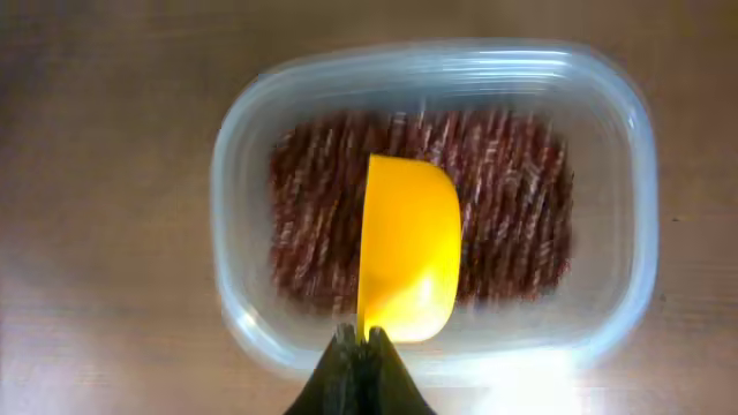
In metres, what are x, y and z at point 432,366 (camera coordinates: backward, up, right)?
(-0.212, -0.090, 0.038)

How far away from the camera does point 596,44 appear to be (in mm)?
202

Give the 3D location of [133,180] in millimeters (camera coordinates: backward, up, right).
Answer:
(-220, 16, -138)

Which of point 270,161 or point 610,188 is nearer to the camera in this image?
point 270,161

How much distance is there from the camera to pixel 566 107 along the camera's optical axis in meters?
0.205

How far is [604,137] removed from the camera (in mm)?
204

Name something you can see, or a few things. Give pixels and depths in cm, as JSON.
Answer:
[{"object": "yellow scoop", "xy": [406, 250], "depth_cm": 10.7}]

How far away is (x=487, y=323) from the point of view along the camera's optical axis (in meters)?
0.209

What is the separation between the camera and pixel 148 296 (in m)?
0.221

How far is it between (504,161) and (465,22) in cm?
9.0

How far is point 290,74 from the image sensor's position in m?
0.138

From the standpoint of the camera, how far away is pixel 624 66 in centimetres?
20.2

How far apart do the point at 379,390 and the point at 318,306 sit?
0.107 meters

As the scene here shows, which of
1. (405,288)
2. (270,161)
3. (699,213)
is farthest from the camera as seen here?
(699,213)

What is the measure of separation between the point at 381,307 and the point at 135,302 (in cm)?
18.7

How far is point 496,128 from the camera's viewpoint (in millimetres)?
167

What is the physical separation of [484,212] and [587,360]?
0.114m
